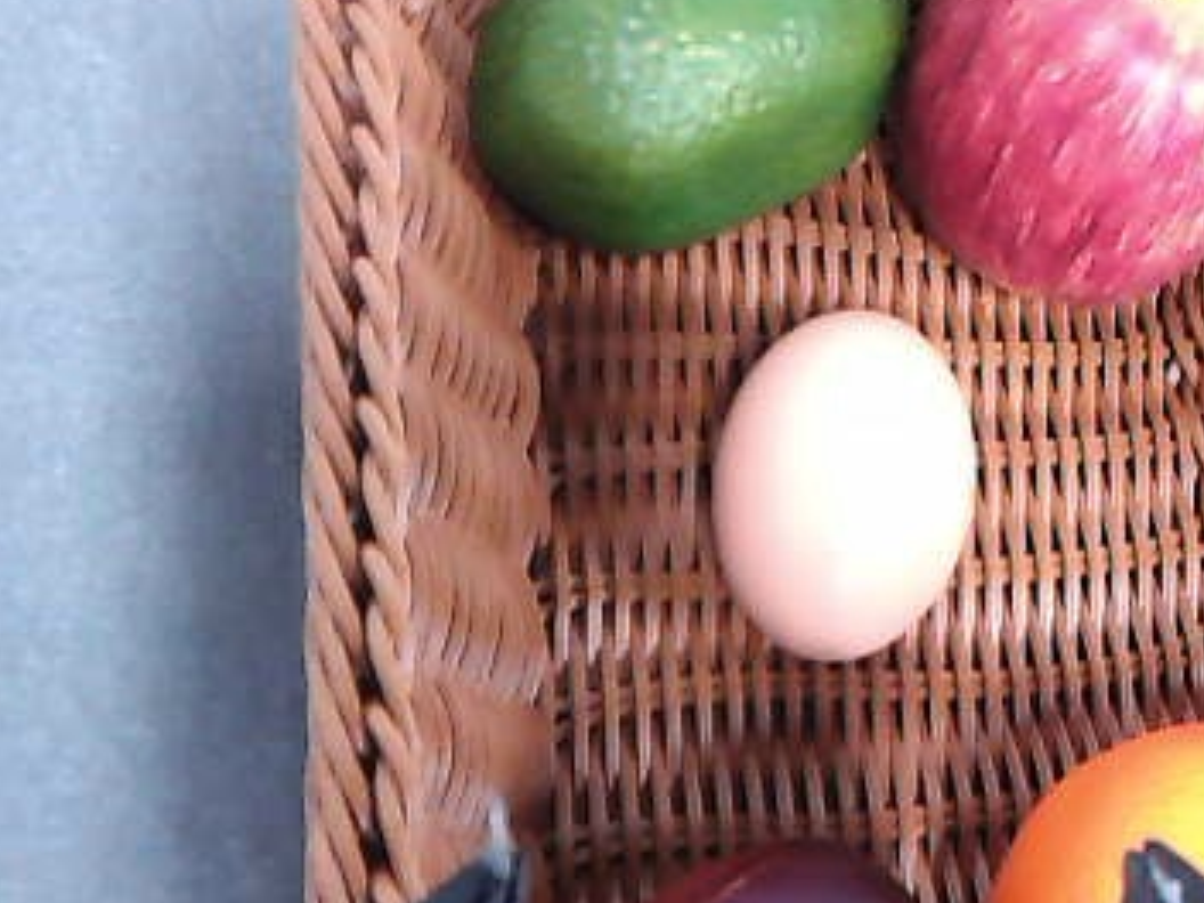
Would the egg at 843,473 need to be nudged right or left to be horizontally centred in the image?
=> left
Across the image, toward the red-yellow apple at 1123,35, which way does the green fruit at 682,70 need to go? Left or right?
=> right
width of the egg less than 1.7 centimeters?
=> no
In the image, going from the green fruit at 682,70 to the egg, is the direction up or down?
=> down
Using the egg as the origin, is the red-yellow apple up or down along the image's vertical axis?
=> up
